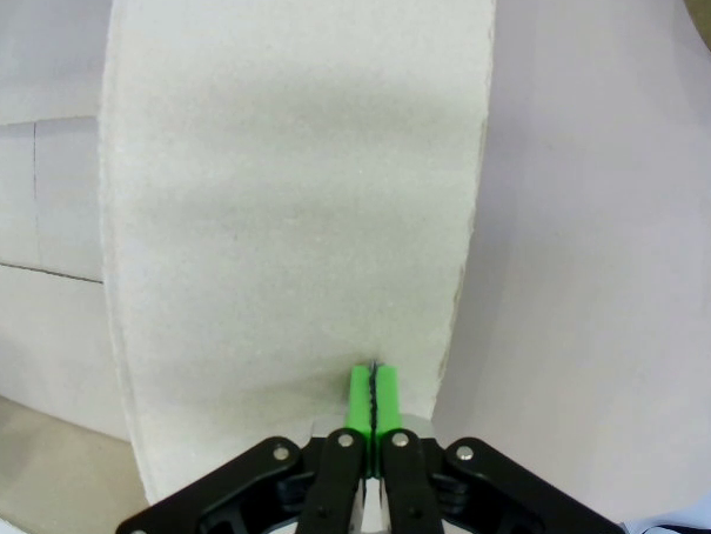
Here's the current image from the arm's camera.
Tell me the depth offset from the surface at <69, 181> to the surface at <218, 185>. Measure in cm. Roughly -9.4 cm.
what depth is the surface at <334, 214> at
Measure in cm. Roughly 11.4 cm.
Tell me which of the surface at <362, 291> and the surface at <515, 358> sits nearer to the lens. The surface at <362, 291>.
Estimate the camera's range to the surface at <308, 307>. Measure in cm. Roughly 12.2 cm.
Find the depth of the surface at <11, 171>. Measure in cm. Roughly 19.9 cm.
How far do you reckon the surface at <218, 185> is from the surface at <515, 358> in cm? Roughly 19.2 cm.
